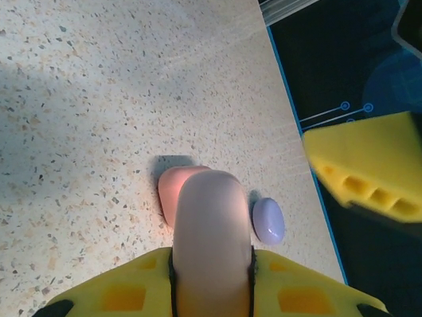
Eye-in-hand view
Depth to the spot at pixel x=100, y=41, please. About 20.4 centimetres.
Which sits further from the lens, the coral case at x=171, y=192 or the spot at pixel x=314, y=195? The spot at pixel x=314, y=195.
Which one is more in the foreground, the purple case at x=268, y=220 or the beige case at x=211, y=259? The beige case.
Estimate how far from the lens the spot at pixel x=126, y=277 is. About 7.2 centimetres.
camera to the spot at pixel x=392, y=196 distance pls About 13.7 centimetres.
